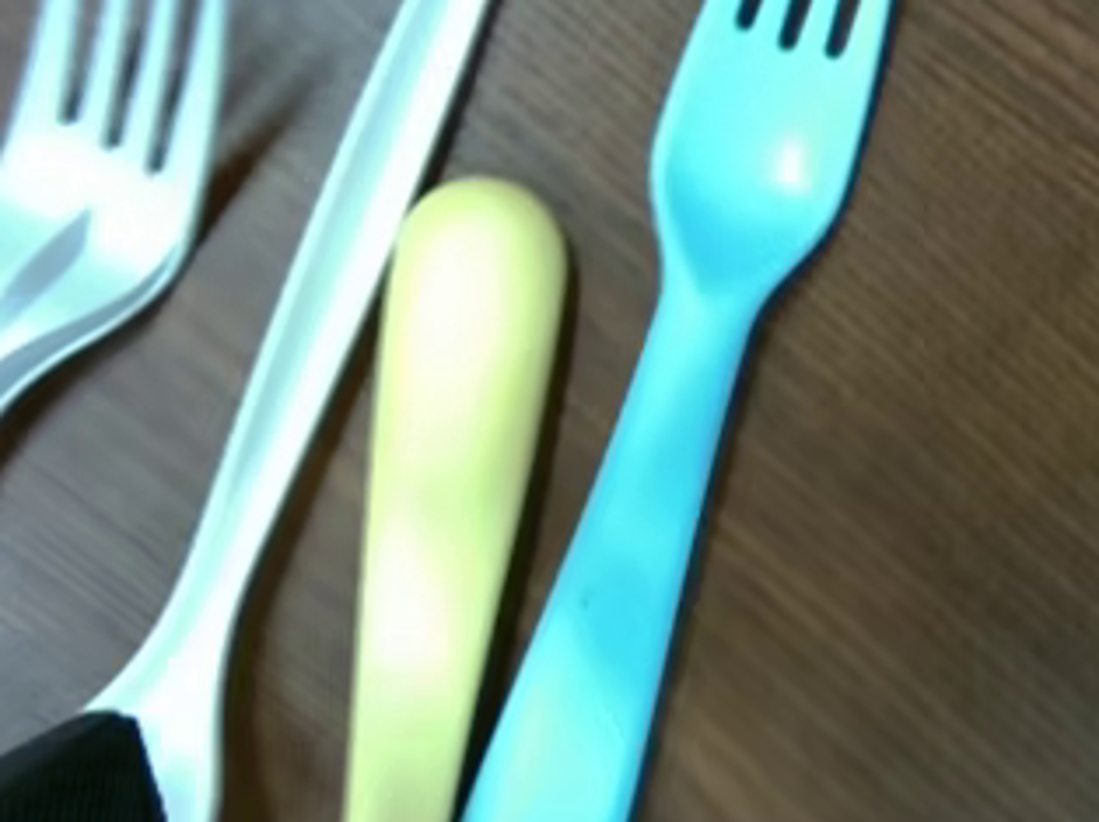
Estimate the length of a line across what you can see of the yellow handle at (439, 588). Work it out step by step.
Actual size ≈ 1.9 cm
Endpoints: (360, 581), (506, 595)
Size in the image = √((506 − 360)² + (595 − 581)²) = 147 px
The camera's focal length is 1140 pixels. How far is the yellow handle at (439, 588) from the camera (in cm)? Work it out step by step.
Depth = focal length × actual size ÷ size in the image = 1140 × 1.9 ÷ 147 = 14.7 cm
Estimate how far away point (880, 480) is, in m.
0.155
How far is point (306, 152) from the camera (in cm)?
15.0
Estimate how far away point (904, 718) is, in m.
0.156
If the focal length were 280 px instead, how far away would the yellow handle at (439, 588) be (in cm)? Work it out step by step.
Depth = focal length × actual size ÷ size in the image = 280 × 1.9 ÷ 147 = 3.6 cm
